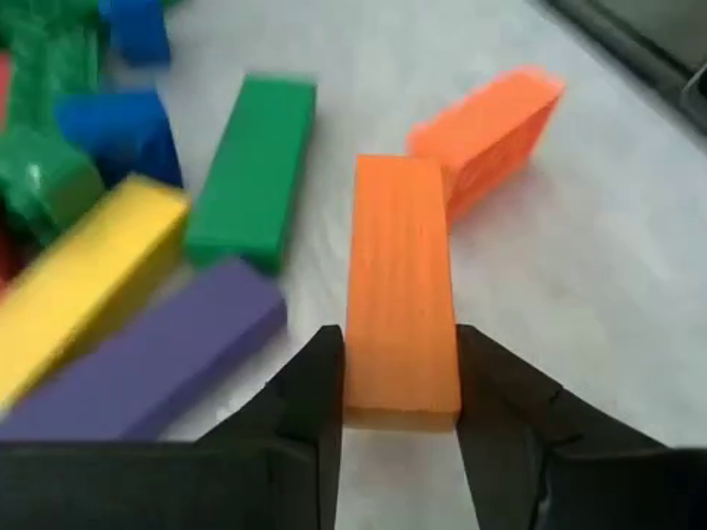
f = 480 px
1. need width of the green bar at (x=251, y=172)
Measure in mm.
The green bar at (x=251, y=172): about 31 mm.
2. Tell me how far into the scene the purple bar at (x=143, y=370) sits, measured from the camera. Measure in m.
0.118 m from the camera.
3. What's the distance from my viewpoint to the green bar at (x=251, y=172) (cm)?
Around 16.2 cm.
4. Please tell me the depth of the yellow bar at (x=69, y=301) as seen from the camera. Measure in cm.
I'd estimate 12.6 cm.
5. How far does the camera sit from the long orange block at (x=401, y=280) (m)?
Approximately 0.106 m.
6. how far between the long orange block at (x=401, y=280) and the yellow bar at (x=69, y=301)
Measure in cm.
8.8 cm or so.
